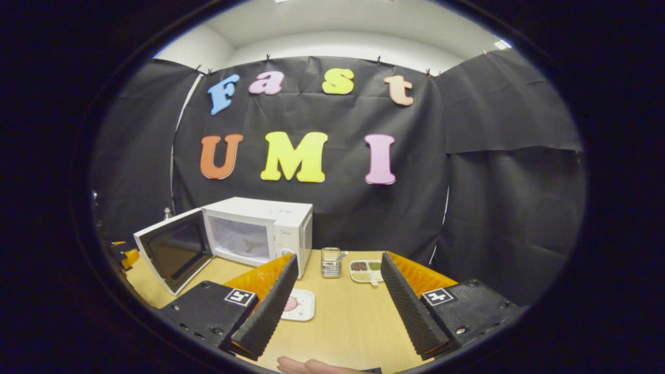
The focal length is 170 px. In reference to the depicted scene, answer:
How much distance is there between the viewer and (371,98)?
80.0 cm

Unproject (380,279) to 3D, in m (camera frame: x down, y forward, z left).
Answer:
(0.355, 0.493, -0.170)

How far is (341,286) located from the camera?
469mm

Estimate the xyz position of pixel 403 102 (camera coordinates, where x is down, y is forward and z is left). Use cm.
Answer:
(-59.4, 79.5, -42.5)

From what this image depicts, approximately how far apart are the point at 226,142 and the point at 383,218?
1.01 m

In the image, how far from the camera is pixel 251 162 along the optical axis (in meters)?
0.81

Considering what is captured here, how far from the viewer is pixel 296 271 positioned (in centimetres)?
13.9

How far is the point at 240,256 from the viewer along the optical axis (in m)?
0.53

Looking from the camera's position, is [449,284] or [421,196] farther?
[421,196]

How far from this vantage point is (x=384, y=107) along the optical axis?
0.80 m

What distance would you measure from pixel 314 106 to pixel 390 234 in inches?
35.87

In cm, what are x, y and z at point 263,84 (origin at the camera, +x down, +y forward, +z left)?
(-73.1, 76.3, 42.0)

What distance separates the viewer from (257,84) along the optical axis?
759 mm

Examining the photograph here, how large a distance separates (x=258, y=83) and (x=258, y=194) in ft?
2.57

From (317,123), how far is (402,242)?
902mm

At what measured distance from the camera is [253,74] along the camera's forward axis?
2.433ft

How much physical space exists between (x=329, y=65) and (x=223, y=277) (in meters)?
1.32

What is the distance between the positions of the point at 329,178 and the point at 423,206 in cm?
57.0

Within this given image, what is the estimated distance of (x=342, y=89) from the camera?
2.608ft

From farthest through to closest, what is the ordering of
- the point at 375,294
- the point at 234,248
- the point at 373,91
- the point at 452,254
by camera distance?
1. the point at 373,91
2. the point at 452,254
3. the point at 234,248
4. the point at 375,294

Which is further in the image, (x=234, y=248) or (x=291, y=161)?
(x=291, y=161)

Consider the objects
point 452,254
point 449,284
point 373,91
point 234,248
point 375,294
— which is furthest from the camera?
point 373,91

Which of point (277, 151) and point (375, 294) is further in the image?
point (277, 151)
